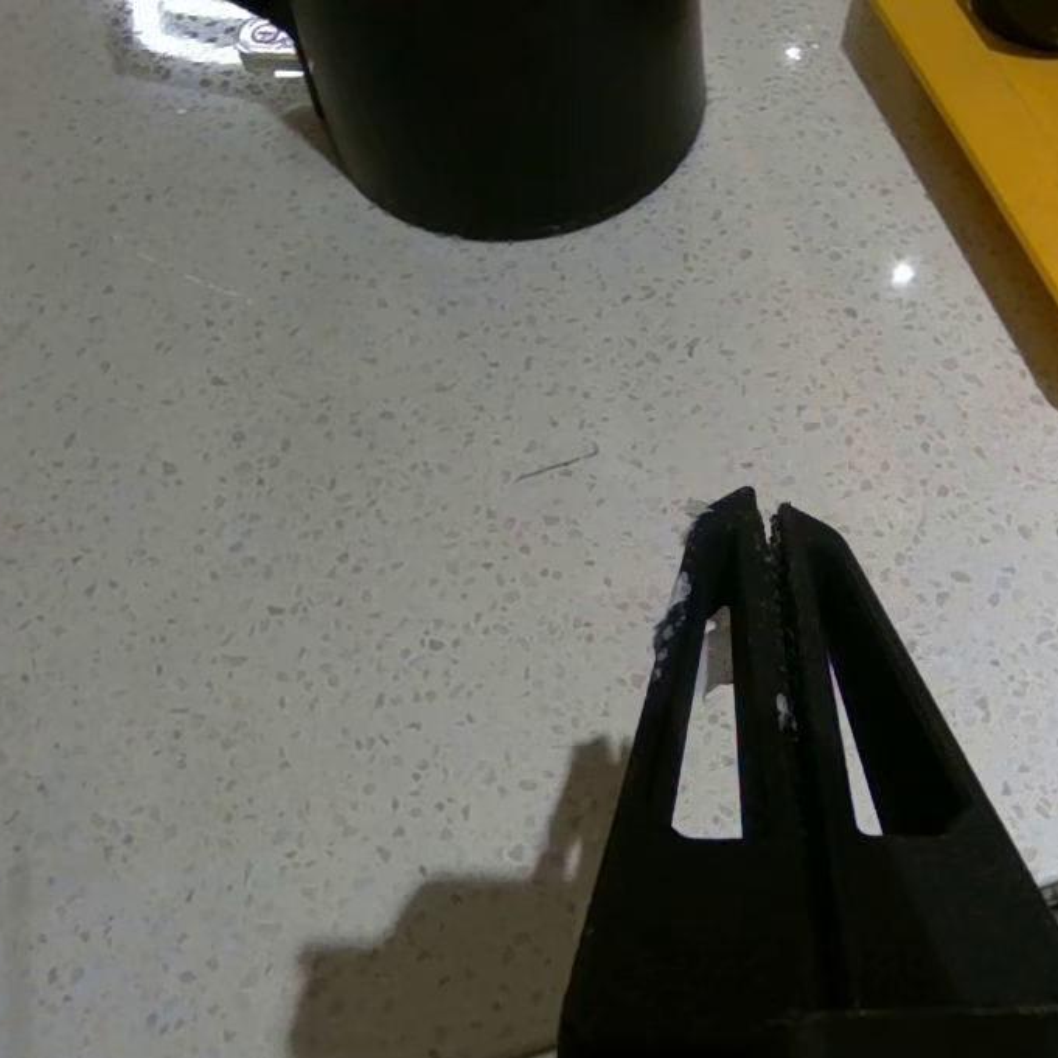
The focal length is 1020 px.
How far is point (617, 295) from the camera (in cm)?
32.7
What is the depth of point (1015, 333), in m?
0.319
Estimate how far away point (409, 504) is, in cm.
29.6
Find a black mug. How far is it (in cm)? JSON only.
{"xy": [508, 106], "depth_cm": 29.5}
